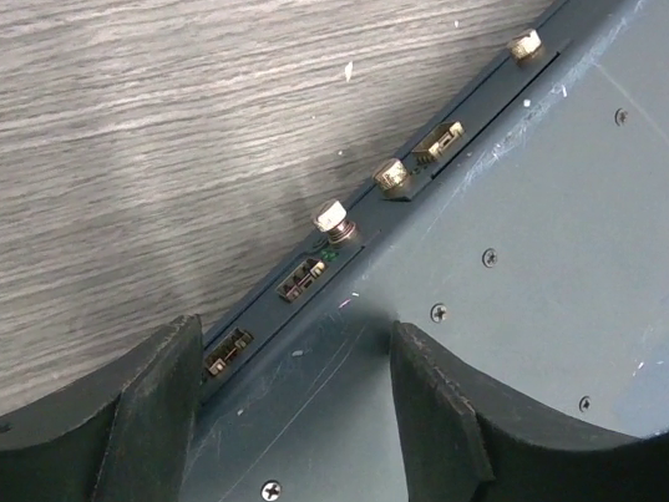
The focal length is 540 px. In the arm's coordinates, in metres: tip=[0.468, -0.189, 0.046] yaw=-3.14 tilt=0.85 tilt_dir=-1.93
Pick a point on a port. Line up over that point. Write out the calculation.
Port: pixel (308, 270)
Spot straight below the gripper: (293, 328)
Offset right in the picture ≈ 0.010 m
Offset up in the picture ≈ 0.014 m
Picture right, in the arm's axes = (cos(yaw), sin(yaw)) = (cos(-3.14), sin(-3.14)) = (-1.000, -0.002)
Picture up, in the arm's axes = (-sin(yaw), cos(yaw)) = (0.002, -1.000)
Move = offset right × picture right + offset up × picture up = 0.010 × (-1.000, -0.002) + 0.014 × (0.002, -1.000) = (-0.010, -0.014) m
Target = tip + move = (0.468, -0.189) + (-0.010, -0.014) = (0.458, -0.203) m
Distance to move = √((-0.010)² + (-0.014)²) = 0.017 m
Lined up already (within 0.02 m)? 0.017 < 0.02, so yes
